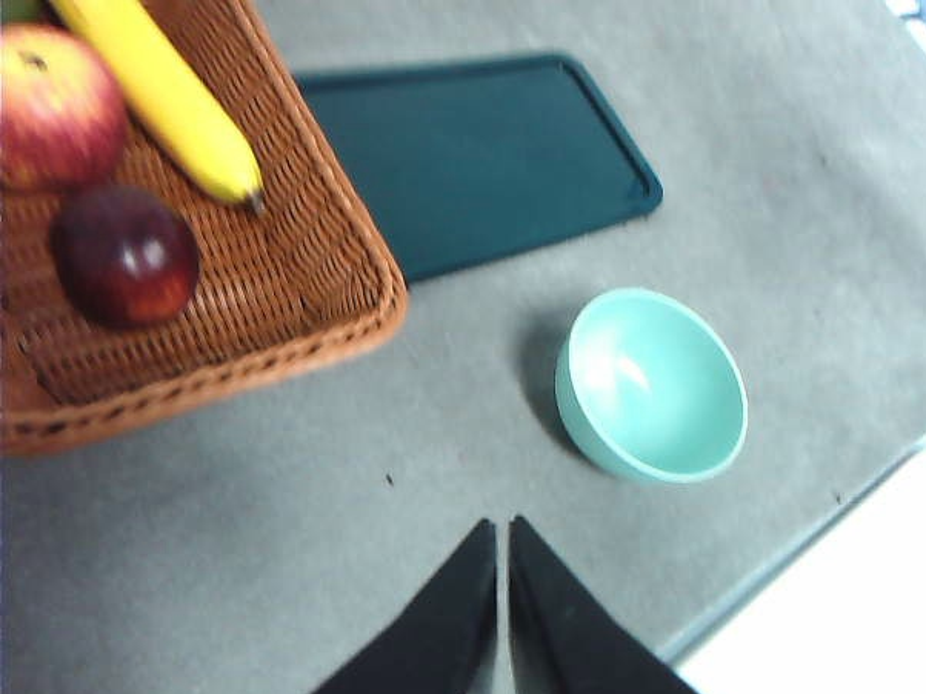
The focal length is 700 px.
Does the end effector need a leftward or rightward shift to align with the plum? Format: JSON
Answer:
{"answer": "left"}
sideways offset the dark tray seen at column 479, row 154 vs gripper
(Unit: mm) Format: JSON Positive means right.
Answer:
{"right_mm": -19}
How far in front of the tool tip does the plum sit along the approach axis, ignoring sideways offset, in mm? Format: JSON
Answer:
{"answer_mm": 192}
How far forward, along the gripper's axis, is the dark tray from the tips of the jaws, in mm? Format: JSON
Answer:
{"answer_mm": 417}
